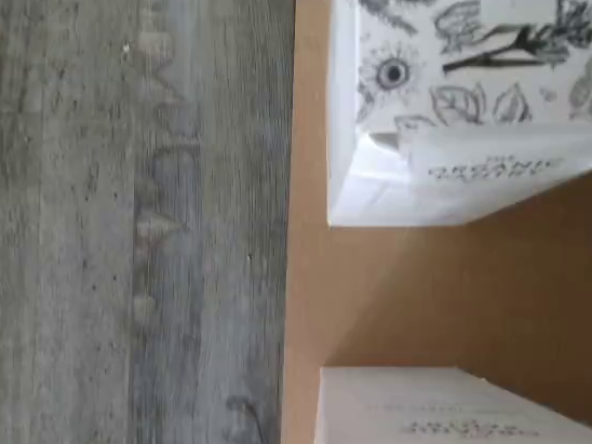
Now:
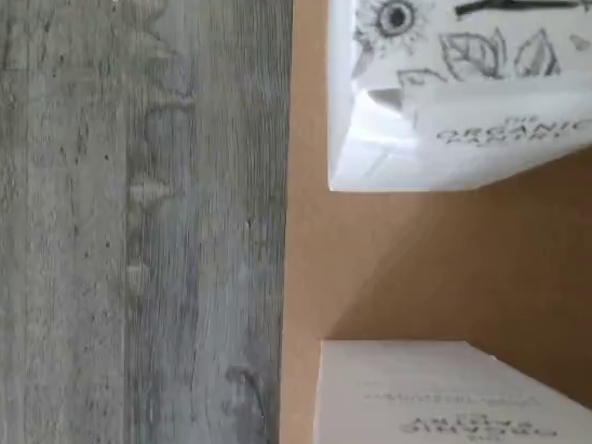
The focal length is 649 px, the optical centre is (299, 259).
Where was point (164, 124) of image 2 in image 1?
[171, 165]
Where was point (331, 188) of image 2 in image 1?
[329, 223]
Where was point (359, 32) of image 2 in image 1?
[361, 86]
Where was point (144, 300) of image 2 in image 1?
[148, 331]
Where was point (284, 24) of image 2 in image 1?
[284, 72]
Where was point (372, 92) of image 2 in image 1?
[372, 135]
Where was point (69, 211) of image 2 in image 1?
[79, 245]
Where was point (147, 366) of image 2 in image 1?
[150, 396]
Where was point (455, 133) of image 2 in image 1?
[444, 170]
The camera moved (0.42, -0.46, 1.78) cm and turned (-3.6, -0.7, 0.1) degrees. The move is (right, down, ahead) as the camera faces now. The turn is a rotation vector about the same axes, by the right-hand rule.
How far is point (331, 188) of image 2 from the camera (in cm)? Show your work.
Match in image 1: (329, 223)
Lens distortion: small
Without the rotation = (329, 223) rotated by (3.6, 0.7, -0.1) degrees = (337, 182)
Shift in x = 337 - 331 = 6 px, too small to triangulate
Estimated depth: about 29.2 cm
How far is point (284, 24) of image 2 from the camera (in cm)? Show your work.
Match in image 1: (284, 72)
Lens distortion: small
Without the rotation = (284, 72) rotated by (3.6, 0.7, -0.1) degrees = (291, 27)
Shift in x = 291 - 284 = 7 px, too small to triangulate
Estimated depth: about 36.5 cm
